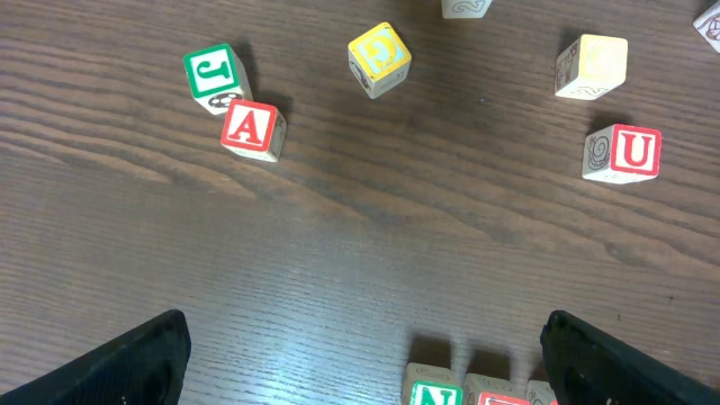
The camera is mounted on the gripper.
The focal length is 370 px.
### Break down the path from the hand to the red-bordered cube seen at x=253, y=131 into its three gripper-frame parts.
The red-bordered cube seen at x=253, y=131 is 2.6 inches left, 0.5 inches up and 5.8 inches forward.

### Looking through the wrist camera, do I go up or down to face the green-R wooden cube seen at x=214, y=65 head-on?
Up, in the camera frame.

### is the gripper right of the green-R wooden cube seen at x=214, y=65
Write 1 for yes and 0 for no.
1

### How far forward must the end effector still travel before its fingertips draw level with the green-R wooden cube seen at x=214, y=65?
Looks like 6.7 inches.

